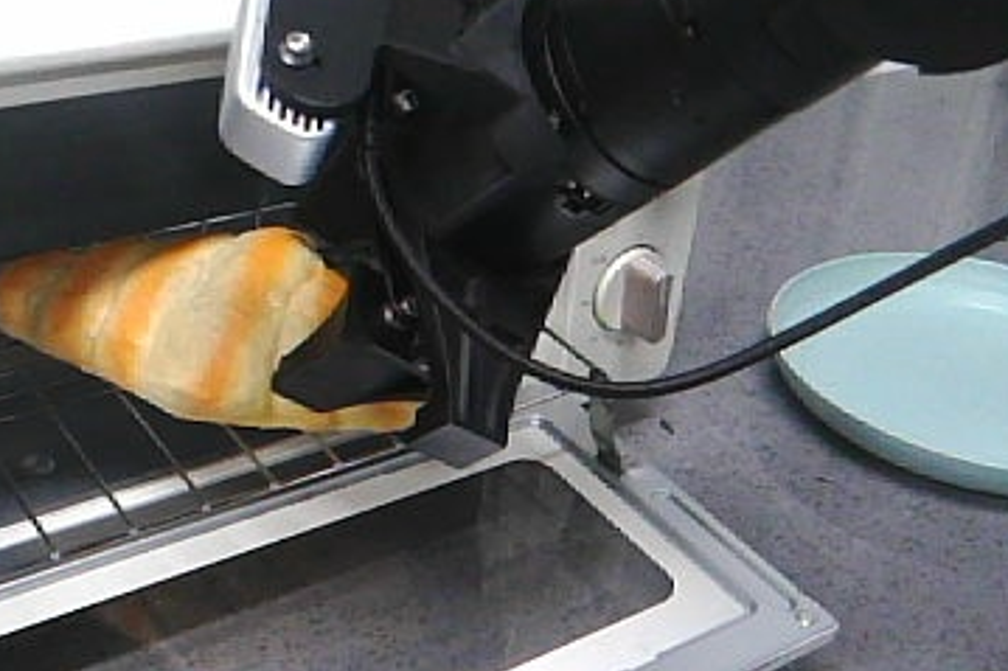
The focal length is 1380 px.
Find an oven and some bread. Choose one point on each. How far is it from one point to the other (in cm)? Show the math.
Oven: pixel (124, 661), depth ≈ 45.5 cm
Bread: pixel (186, 324), depth ≈ 43.8 cm
Difference across the image ≈ 11.2 cm
Depth difference = 45.5 − 43.8 = 1.7 cm
Distance = √(difference across the image² + depth difference²) = √(11.2² + 1.7²) = 11.3 cm
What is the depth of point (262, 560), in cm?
50.3
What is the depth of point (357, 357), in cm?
42.5
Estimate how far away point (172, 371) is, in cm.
43.9
